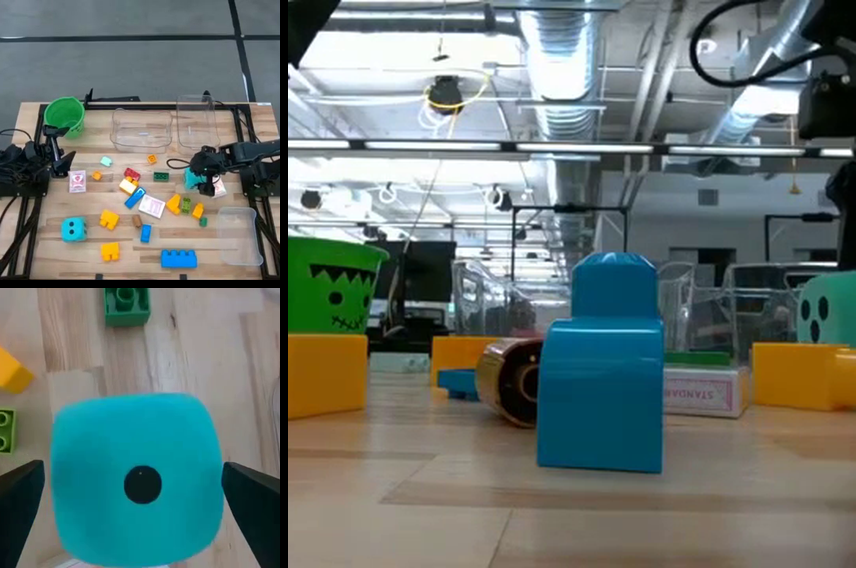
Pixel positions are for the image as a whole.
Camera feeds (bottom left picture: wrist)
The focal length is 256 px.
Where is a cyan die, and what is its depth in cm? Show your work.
Pixel: (136, 478)
Edge pixels: (51, 483), (220, 478)
Size in pixels = √((220 - 51)² + (483 - 478)²) = 169 px
Actual size ≈ 7.1 cm
Depth = focal length · actual size / size in pixels = 256 · 7.1 / 169 = 10.8 cm
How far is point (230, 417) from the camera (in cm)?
19.8
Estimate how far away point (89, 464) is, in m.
0.103
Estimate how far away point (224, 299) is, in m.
0.199
